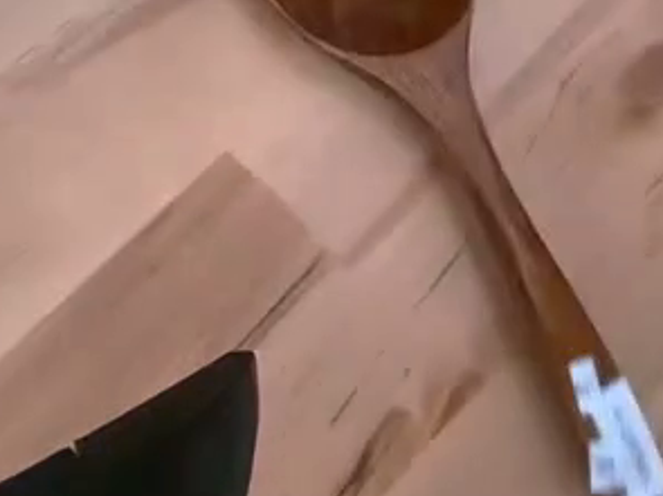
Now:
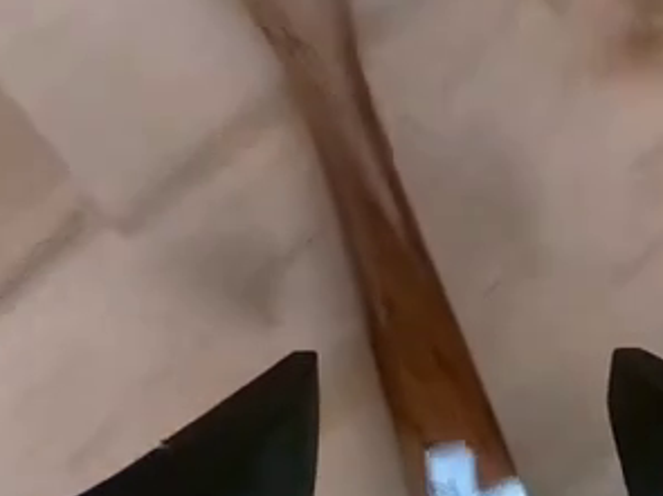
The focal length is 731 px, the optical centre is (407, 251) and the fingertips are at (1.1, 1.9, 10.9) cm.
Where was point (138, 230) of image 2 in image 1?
[355, 263]
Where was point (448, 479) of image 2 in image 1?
[582, 381]
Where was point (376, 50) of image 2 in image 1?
[485, 135]
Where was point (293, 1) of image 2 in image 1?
[445, 109]
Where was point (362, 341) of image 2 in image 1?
[502, 317]
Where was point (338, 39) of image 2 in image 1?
[474, 127]
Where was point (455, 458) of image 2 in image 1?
[584, 367]
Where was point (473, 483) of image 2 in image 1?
[597, 381]
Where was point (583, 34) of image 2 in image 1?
[600, 114]
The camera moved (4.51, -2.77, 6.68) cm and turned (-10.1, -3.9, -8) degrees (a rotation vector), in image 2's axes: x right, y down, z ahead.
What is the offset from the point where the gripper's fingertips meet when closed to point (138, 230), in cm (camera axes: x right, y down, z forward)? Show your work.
In image 1: (355, 263)
Lens distortion: small
Corrected for the turn = (355, 263) rotated by (10.1, 3.9, 8) degrees = (412, 130)
Disparity in x = 412 - 138 = 274 px
Pixels from centre = 412 - 407 = 5 px
Depth = (focal length · move right - pixels from centre · move ahead) / disparity = (731 · 4.51 - 5 · 6.68) / 274 = (3296.81 - 33.4) / 274 = 3263.41 / 274 = 11.9 cm
Right of the camera = (x - centre x) · depth / focal length = (138 - 407) · 11.9 / 731 = -4.4 cm
Down from the camera = (y - centre y) · depth / focal length = (230 - 251) · 11.9 / 731 = -0.3 cm
Offset = (right, down, depth) - fingertips = (-4.4, -0.3, 11.9) - (1.1, 1.9, 10.9) = (-5.5, -2.2, 1.0) cm
Would the fingertips close on that exact spot? no
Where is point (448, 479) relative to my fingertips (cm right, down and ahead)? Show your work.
In image 1: (582, 381)
Lens distortion: small
Corrected for the turn = (582, 381) rotated by (10.1, 3.9, 8) degrees = (621, 279)
Disparity in y = 279 - 479 = -200 px
Pixels from centre = 279 - 251 = 28 px
Depth = (focal length · move down - pixels from centre · move ahead) / disparity = (731 · (-2.77) - 28 · 6.68) / (-200) = (-2024.87 - 187.04) / (-200) = -2211.91 / (-200) = 11.1 cm
Right of the camera = (x - centre x) · depth / focal length = (448 - 407) · 11.1 / 731 = 0.6 cm
Down from the camera = (y - centre y) · depth / focal length = (479 - 251) · 11.1 / 731 = 3.5 cm
Offset = (right, down, depth) - fingertips = (0.6, 3.5, 11.1) - (1.1, 1.9, 10.9) = (-0.5, 1.6, 0.2) cm
Would the fingertips close on that exact spot? maybe
